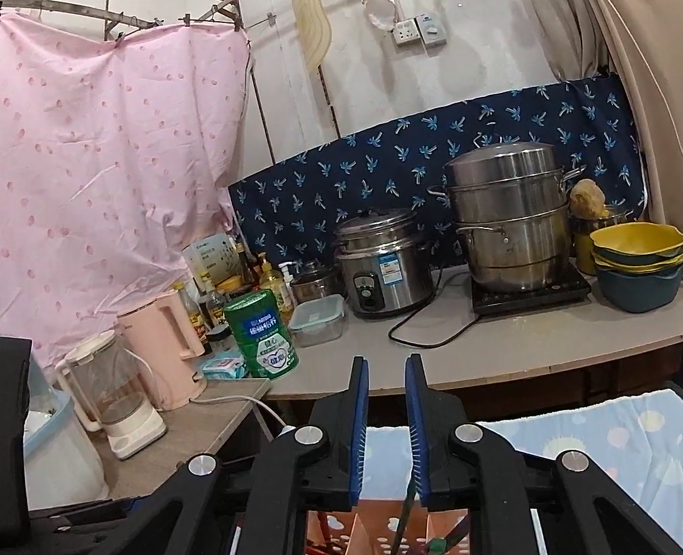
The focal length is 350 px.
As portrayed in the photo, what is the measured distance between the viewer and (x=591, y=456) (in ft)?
1.030

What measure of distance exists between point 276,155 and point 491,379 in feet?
3.669

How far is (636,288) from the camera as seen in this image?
49.3 centimetres

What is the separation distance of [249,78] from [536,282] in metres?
1.276

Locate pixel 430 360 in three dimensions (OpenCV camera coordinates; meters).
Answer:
(0.173, 0.163, 0.656)

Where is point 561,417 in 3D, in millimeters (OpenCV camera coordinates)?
(316, 208, 403)

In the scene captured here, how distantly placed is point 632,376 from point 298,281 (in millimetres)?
1006

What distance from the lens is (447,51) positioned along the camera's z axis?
96.9 centimetres

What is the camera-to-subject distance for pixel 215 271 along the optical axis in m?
1.169

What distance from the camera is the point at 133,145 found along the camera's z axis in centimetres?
90.2

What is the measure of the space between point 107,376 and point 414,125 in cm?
111.0

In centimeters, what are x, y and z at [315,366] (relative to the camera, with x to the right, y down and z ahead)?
(-6.1, 20.2, 77.9)

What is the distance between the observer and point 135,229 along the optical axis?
87.7 cm

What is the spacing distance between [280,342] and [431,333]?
0.340 metres

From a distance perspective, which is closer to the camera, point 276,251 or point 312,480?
point 312,480

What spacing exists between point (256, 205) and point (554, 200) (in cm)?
101.4

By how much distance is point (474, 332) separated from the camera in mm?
696

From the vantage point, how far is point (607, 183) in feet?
2.483

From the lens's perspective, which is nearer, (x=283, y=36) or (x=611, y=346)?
(x=611, y=346)

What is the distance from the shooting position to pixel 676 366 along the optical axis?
498mm

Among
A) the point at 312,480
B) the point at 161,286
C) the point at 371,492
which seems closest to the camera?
the point at 312,480

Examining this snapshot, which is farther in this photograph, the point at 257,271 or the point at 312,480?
the point at 257,271

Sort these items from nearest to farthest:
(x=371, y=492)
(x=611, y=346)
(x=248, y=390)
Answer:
1. (x=371, y=492)
2. (x=611, y=346)
3. (x=248, y=390)
